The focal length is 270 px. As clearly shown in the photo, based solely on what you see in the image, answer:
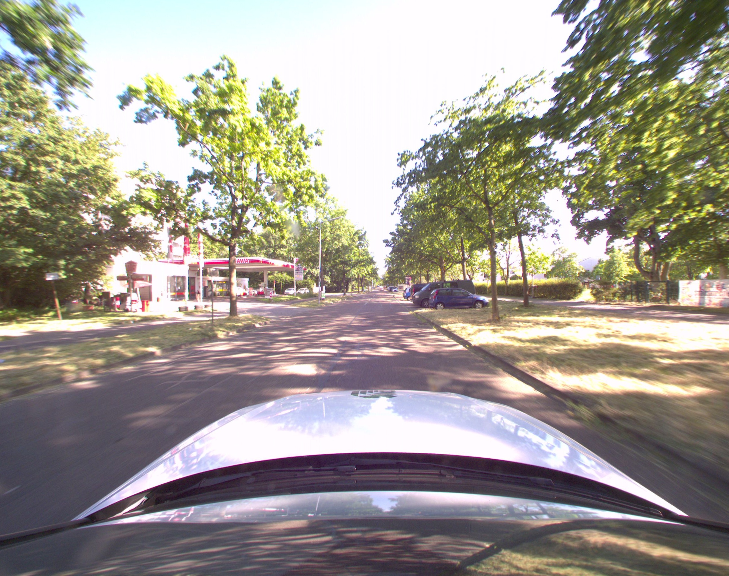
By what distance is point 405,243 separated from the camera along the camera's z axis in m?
44.5

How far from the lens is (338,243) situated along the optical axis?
109 feet

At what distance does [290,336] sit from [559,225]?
15829 millimetres

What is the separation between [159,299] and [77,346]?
2708cm

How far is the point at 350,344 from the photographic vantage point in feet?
24.5

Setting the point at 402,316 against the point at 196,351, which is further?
the point at 402,316

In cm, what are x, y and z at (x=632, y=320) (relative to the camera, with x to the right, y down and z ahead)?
(975, 126, 1010)

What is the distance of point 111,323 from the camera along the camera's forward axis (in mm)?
12824

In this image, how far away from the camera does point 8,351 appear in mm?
7710

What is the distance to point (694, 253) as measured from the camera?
14515 millimetres

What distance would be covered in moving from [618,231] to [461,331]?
2206cm

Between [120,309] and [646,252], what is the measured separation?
126ft

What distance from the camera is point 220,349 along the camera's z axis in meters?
7.96

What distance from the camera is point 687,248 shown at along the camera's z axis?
52.9ft

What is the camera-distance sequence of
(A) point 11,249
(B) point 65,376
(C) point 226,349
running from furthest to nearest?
(A) point 11,249, (C) point 226,349, (B) point 65,376

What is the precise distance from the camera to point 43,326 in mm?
12382

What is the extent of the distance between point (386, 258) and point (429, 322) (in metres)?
68.7

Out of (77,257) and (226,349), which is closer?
(226,349)

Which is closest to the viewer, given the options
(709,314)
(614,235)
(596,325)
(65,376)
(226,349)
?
(65,376)

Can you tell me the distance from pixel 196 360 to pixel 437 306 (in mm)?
14440

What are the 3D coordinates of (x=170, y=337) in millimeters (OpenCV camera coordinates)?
(-6646, 1690, 9111)

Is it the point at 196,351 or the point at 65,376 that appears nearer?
the point at 65,376

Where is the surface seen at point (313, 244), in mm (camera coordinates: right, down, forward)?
(-6219, -4562, 30223)
